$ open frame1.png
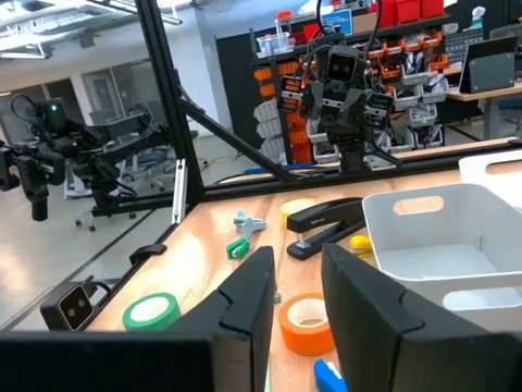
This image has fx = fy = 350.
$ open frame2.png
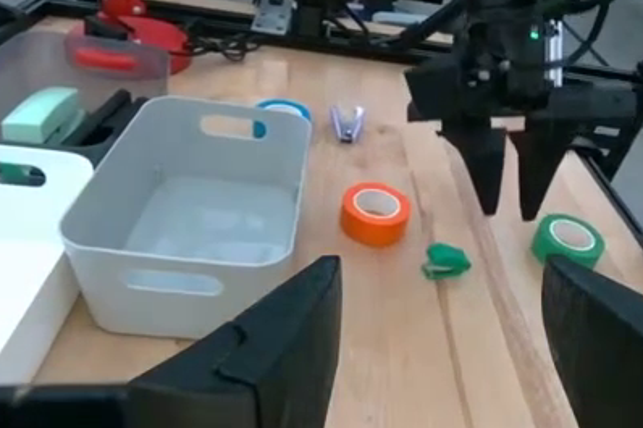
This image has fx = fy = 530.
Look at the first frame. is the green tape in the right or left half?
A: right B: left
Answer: B: left
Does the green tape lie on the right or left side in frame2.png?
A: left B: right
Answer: B: right
